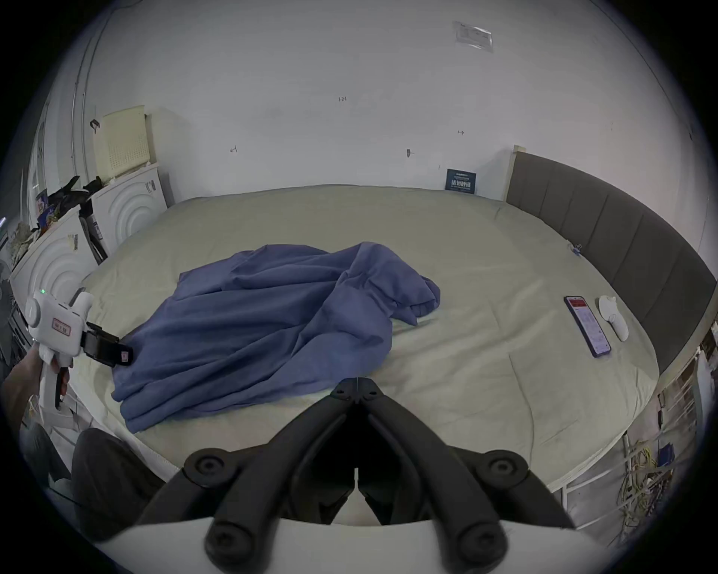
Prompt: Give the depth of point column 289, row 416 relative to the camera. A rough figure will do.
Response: 20 cm.

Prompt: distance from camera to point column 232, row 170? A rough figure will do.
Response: 100 cm.

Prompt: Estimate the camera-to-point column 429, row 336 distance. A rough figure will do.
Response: 29 cm.

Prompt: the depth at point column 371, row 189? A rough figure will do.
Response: 94 cm.

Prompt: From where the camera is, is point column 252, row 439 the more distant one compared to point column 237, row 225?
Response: Nope.

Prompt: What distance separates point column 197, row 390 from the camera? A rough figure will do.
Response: 19 cm.

